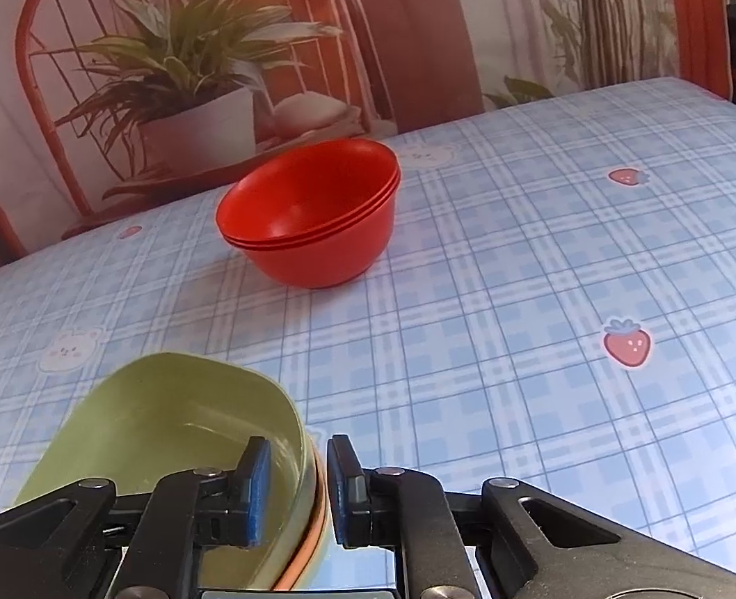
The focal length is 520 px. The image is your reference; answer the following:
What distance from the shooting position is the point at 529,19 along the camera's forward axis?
53.2 cm

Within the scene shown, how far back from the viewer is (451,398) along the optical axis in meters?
0.242

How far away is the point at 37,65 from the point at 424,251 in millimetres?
520

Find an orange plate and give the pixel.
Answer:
[313, 542]

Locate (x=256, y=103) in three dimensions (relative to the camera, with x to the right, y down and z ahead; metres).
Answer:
(-0.125, -0.231, 0.570)

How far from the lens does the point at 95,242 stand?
503mm

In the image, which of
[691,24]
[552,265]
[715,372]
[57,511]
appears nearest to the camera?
[57,511]

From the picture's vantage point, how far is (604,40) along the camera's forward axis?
21.52 inches

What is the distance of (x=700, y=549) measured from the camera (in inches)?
5.99

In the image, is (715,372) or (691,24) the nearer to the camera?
(715,372)

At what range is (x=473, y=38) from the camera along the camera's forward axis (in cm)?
54.9

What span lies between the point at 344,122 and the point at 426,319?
0.395m

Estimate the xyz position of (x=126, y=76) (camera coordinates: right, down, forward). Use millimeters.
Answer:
(-273, -266, 522)

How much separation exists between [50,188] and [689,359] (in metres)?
0.719

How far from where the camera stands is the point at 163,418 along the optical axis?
0.637 ft

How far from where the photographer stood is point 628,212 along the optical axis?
1.023ft

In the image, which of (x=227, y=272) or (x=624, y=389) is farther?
(x=227, y=272)

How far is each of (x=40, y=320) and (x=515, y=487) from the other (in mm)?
452
